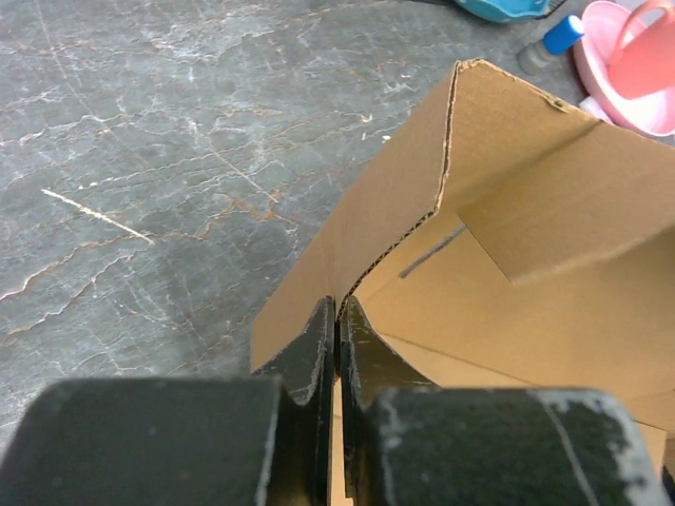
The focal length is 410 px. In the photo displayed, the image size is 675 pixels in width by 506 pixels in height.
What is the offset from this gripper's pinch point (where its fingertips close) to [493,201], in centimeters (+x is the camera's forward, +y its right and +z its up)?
(2.7, 6.6, 4.1)

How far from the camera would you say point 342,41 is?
14.47 inches

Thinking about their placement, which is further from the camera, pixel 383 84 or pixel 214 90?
pixel 383 84

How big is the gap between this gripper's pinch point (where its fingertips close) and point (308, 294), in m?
0.026

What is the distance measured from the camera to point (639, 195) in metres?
0.142

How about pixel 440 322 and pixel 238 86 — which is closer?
pixel 440 322

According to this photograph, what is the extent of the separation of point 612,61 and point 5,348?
685 mm

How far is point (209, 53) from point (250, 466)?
0.338 m

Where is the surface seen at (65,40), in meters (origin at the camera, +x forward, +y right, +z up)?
(0.267, -0.181, 0.140)

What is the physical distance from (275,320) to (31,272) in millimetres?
142

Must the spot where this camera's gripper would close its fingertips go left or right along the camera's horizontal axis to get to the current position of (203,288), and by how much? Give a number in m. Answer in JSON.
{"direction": "left", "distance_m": 0.088}

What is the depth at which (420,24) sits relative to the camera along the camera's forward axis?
0.418 m

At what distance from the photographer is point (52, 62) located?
0.854 feet

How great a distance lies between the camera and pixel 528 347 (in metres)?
0.280

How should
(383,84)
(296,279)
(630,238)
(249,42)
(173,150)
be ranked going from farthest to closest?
1. (383,84)
2. (249,42)
3. (173,150)
4. (296,279)
5. (630,238)

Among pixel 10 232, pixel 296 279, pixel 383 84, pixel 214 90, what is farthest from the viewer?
pixel 383 84

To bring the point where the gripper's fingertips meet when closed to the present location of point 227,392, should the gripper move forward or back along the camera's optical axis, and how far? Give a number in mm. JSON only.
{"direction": "back", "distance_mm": 116}

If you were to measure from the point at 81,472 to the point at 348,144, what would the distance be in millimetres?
330

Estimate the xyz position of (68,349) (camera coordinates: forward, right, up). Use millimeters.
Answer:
(226, -152, -52)

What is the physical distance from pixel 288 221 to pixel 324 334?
0.671 feet

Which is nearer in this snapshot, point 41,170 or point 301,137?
point 41,170

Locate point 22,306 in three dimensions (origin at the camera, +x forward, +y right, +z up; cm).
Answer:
(22.2, -17.4, -2.8)

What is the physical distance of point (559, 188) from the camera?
157 millimetres

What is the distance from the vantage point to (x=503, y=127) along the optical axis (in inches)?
5.51

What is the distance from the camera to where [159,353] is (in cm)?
24.4

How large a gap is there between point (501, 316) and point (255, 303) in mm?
159

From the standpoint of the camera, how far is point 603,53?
542mm
